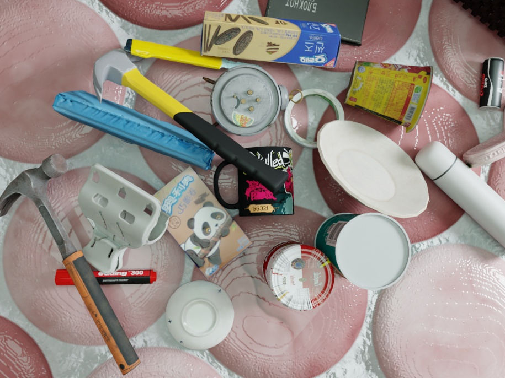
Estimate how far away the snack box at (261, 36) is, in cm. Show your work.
Edges: (202, 33), (340, 46)
Real size ≈ 20.9 cm
Apparent size = √((340 − 202)² + (46 − 33)²) = 139 px
Focal length ≈ 510 px
Depth = focal length × real size / apparent size = 510 × 20.9 / 139 = 76.7 cm
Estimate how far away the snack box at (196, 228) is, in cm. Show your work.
Edges: (167, 183), (230, 261)
Real size ≈ 15.1 cm
Apparent size = √((230 − 167)² + (261 − 183)²) = 100 px
Depth = focal length × real size / apparent size = 510 × 15.1 / 100 = 77.0 cm
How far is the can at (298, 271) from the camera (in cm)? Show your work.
Edges: (263, 274), (334, 274)
Real size ≈ 10.2 cm
Apparent size = 334 − 263 = 71 px
Depth = focal length × real size / apparent size = 510 × 10.2 / 71 = 73.3 cm
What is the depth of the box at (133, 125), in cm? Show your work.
Edges: (55, 97), (213, 157)
Real size ≈ 24.6 cm
Apparent size = √((213 − 55)² + (157 − 97)²) = 169 px
Depth = focal length × real size / apparent size = 510 × 24.6 / 169 = 74.2 cm
